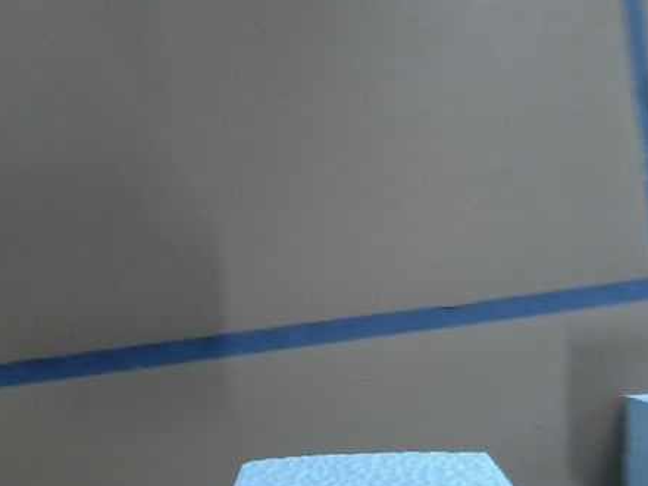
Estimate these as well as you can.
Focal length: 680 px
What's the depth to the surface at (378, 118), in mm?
Roughly 294 mm.

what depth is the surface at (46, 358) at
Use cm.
Estimated at 27.3 cm.

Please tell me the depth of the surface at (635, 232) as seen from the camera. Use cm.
30.5 cm or so.

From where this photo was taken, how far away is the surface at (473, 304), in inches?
Roughly 11.6 in.

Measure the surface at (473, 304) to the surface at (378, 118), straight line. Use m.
Estimated: 0.090 m.

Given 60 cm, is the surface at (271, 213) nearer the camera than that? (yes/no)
Yes

